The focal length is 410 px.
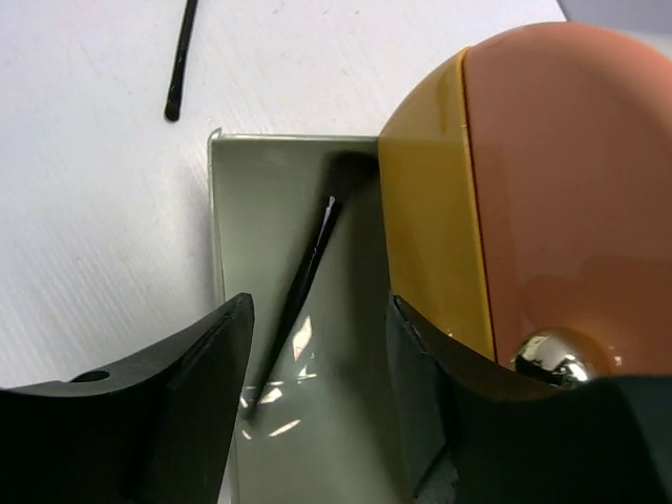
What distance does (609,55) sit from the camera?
9.9cm

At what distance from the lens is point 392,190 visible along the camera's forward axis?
21.0 centimetres

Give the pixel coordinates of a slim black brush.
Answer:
(305,278)

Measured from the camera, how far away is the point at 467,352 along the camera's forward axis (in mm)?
94

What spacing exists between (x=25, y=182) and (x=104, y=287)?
0.274 ft

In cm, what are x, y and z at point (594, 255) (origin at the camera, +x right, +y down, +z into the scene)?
(6.7, -0.1, 10.5)

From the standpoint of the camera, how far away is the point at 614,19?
35.7cm

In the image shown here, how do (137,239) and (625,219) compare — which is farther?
(137,239)

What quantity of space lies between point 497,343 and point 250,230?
0.510 ft

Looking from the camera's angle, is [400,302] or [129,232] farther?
[129,232]

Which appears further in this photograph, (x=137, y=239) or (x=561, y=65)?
(x=137, y=239)

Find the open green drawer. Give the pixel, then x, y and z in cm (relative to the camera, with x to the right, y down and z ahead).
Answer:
[265, 242], at (-4.4, -1.0, 25.2)

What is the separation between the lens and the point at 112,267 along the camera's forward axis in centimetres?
27.1

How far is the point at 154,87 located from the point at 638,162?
29.4cm

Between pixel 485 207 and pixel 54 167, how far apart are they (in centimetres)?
27.1

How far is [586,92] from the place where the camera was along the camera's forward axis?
0.342 ft

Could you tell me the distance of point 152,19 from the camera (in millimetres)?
291

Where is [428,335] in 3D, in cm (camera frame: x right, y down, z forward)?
(2.4, 2.0, 10.5)

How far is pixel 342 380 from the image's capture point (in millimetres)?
290
